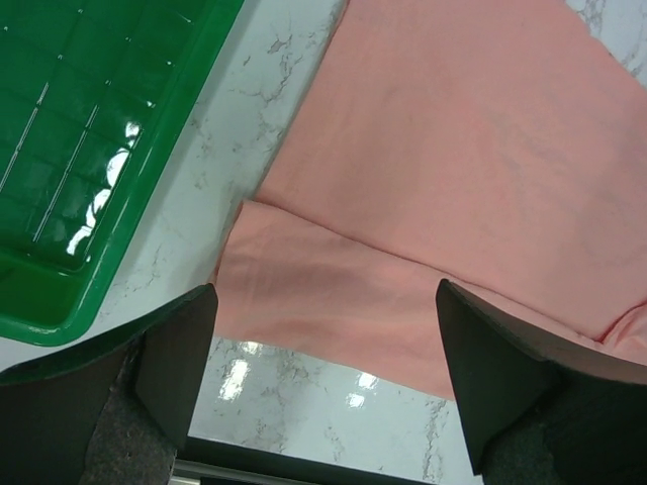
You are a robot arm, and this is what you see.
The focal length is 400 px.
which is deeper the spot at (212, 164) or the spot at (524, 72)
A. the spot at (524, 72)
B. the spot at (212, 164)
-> A
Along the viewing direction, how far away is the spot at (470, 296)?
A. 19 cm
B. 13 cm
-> B
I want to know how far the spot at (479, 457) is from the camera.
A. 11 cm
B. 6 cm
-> A
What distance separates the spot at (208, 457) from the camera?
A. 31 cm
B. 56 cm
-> A
